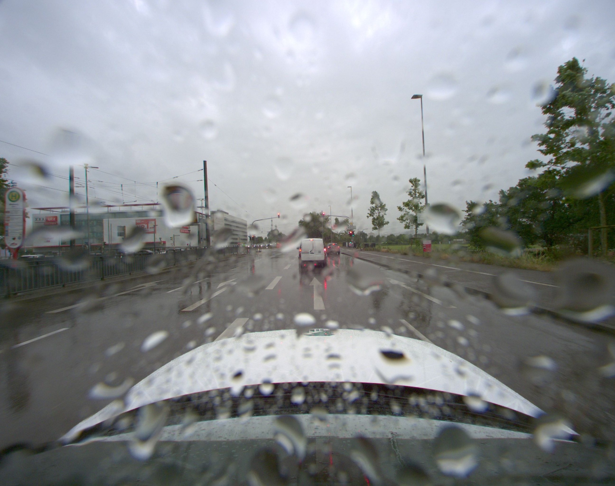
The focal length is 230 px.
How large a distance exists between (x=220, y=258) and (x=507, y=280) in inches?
797

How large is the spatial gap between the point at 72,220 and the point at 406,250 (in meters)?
29.6

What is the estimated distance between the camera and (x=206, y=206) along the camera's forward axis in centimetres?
2018

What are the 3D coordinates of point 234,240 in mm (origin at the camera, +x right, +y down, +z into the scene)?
(-20810, -307, 62121)

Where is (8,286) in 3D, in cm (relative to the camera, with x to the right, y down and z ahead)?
(-832, 120, 631)

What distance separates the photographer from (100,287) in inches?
328

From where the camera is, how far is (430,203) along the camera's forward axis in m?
22.2

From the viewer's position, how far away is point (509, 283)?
6.88 meters

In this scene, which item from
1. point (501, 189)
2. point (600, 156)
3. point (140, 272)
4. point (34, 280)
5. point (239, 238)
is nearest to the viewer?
point (34, 280)

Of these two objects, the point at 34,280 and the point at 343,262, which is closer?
the point at 34,280

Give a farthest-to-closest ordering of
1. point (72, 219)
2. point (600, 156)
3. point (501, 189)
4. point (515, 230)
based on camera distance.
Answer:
1. point (501, 189)
2. point (515, 230)
3. point (72, 219)
4. point (600, 156)

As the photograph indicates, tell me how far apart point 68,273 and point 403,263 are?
14.9 meters

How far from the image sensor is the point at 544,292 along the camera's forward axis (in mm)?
5661

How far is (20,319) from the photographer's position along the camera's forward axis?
6459mm

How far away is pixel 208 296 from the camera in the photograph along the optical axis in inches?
265

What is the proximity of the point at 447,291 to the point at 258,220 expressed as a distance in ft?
117

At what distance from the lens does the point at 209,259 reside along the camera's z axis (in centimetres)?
1878

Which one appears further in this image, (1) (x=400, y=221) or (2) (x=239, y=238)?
(2) (x=239, y=238)

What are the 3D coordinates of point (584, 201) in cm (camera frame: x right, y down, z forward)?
(3178, -465, 2677)

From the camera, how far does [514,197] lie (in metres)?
37.8

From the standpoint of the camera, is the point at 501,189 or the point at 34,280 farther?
the point at 501,189

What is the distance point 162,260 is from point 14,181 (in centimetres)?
3448

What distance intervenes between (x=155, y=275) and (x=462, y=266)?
1502 cm
